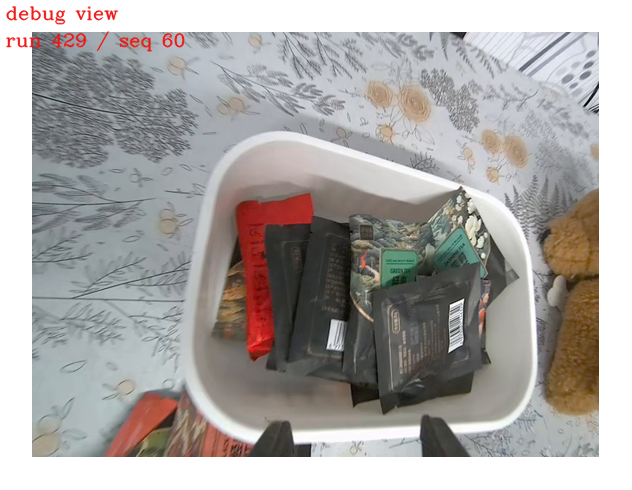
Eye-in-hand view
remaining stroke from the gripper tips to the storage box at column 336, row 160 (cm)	14.9
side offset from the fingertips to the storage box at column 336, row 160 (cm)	left: 1.1
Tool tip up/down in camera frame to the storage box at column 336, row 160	up
